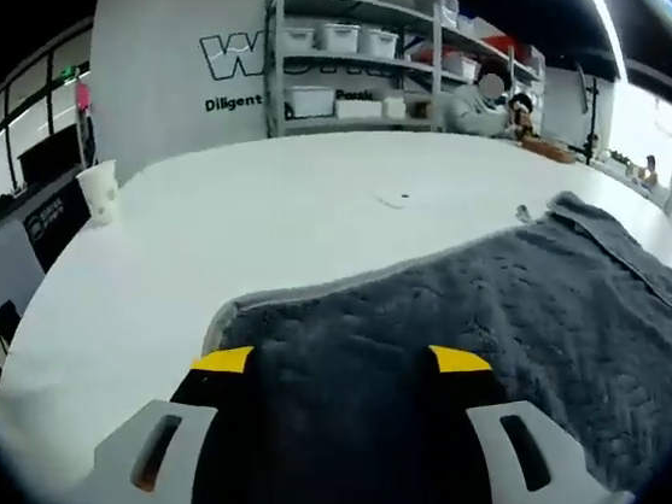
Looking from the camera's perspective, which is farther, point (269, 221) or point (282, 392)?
point (269, 221)

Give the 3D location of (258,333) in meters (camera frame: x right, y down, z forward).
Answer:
(-0.043, 0.046, 0.133)

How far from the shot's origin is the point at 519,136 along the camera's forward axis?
1.05 meters

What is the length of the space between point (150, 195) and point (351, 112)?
6.831 ft

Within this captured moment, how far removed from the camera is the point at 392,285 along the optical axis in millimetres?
165

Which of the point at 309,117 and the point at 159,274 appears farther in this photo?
the point at 309,117

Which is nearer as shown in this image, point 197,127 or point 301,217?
point 301,217

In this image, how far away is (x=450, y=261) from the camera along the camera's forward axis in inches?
7.36

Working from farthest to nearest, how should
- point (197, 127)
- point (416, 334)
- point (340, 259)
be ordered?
point (197, 127)
point (340, 259)
point (416, 334)

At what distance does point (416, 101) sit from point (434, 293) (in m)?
2.99

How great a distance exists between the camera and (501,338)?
0.12 meters

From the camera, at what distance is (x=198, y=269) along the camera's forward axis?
0.19 metres

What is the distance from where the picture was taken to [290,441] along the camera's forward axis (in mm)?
80

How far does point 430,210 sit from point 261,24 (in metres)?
2.52

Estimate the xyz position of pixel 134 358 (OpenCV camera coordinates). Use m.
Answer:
(-0.123, 0.067, 0.109)

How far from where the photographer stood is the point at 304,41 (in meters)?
1.48

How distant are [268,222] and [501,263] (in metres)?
0.22

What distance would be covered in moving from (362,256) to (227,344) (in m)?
0.12

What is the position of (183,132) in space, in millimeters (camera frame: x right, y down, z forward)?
(-1371, -1052, 1806)

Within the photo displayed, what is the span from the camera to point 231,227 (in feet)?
0.80

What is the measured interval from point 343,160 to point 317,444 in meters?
0.46

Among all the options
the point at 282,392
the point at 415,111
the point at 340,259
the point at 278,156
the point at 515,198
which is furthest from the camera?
the point at 415,111

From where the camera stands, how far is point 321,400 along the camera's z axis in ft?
0.33
